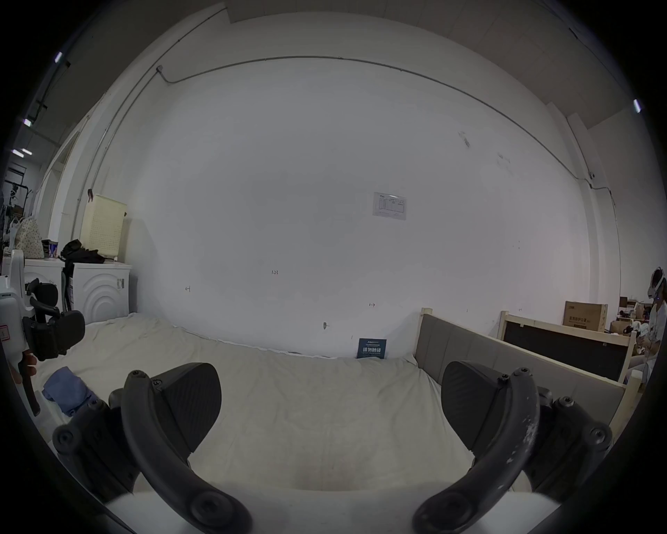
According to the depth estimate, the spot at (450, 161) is 1.26 meters from the camera.
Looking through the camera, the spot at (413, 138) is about 1.25 meters away.
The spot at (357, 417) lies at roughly 0.54 meters from the camera.
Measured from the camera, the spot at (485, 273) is 1.24 meters away.
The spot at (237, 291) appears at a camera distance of 1.14 meters.
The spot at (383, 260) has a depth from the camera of 1.20 meters.
